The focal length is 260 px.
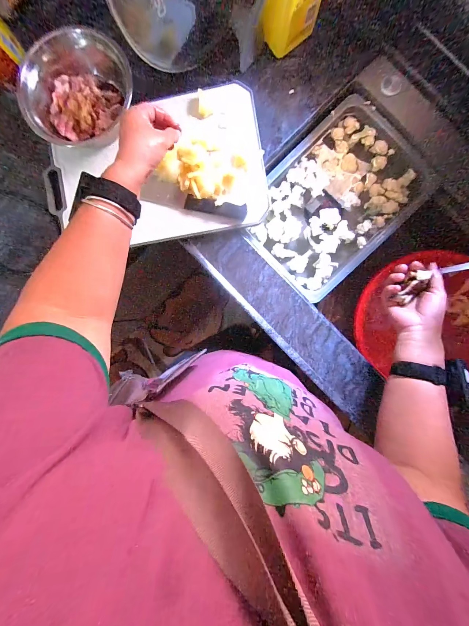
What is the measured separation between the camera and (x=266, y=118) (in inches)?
18.03

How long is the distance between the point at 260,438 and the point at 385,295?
1.127ft

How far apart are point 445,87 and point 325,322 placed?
0.430 meters

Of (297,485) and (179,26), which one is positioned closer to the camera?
(297,485)

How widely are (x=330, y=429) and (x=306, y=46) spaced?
608mm

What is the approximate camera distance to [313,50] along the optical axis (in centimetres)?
44.3

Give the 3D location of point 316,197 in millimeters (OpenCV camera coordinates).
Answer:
(162, -227, 506)

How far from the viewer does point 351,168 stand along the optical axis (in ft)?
1.604

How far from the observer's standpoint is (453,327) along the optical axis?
0.551 m

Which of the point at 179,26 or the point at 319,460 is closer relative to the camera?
the point at 319,460

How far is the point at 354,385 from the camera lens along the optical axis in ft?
1.541

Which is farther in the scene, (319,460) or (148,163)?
(148,163)

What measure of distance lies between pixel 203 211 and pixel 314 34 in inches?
13.63

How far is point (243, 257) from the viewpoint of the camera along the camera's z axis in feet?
1.560

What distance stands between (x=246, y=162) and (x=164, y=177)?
147 millimetres

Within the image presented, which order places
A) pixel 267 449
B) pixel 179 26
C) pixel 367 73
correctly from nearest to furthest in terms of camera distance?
pixel 267 449 < pixel 179 26 < pixel 367 73

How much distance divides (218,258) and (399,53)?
450 millimetres

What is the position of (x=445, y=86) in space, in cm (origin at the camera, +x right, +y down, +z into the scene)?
(34.6, -37.1, 42.1)

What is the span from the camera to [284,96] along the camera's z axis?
0.461 m

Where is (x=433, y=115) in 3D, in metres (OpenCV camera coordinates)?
(0.347, -0.344, 0.449)

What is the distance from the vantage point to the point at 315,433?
0.827ft

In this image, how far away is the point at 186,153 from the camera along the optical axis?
434mm

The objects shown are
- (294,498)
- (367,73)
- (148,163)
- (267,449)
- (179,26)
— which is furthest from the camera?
(367,73)
